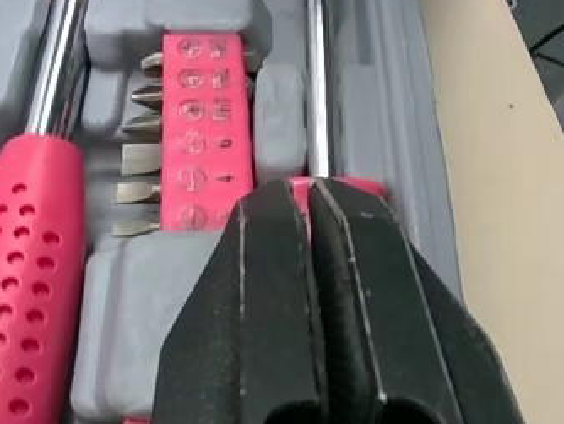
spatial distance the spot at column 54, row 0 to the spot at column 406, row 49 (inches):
3
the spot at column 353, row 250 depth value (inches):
3
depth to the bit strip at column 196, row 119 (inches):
5
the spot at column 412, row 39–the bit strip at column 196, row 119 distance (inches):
2
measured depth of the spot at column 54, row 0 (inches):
6
